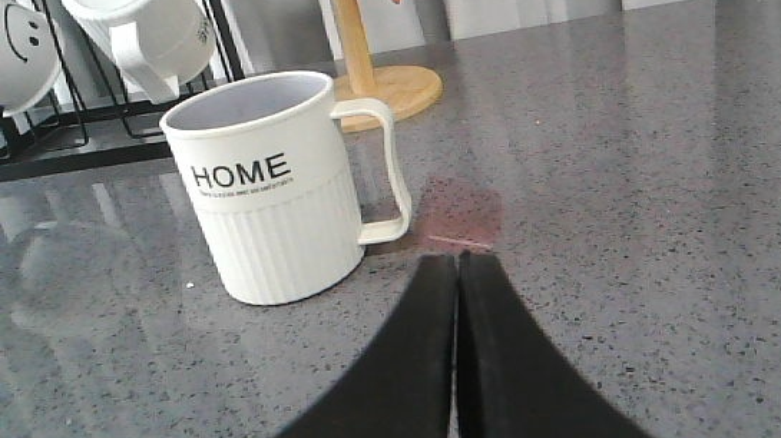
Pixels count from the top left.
estimated width of the cup - 10.1 cm
camera-to-cup distance - 32.3 cm
